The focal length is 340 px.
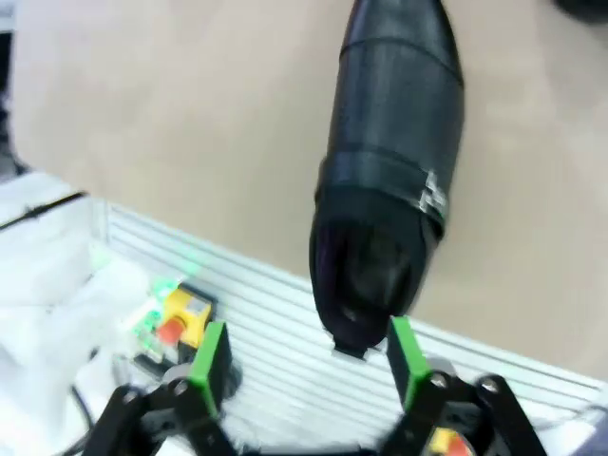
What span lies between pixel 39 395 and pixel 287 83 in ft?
1.654

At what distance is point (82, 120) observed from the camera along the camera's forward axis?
0.343m

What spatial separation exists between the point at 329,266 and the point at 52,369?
1.555 ft

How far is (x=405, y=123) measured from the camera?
0.587ft

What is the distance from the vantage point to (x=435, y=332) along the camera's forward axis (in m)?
0.448

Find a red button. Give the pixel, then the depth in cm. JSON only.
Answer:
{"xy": [169, 332], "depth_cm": 50.1}

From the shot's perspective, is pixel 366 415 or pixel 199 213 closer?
pixel 199 213

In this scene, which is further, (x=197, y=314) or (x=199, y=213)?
(x=197, y=314)

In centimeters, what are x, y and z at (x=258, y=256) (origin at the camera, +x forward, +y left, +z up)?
(32.9, 4.4, -2.1)

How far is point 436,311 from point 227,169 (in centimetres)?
22.8

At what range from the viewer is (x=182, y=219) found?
344 millimetres

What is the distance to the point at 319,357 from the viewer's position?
539 millimetres

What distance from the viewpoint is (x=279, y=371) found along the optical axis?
1.916 ft

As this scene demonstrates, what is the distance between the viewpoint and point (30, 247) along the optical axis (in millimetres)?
638

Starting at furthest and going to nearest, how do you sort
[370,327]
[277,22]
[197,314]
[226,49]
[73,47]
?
[197,314] → [73,47] → [226,49] → [277,22] → [370,327]

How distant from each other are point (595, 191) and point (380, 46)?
0.202 metres

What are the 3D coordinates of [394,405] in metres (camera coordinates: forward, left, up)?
(0.527, -0.154, -0.291)

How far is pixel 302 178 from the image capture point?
0.283 m
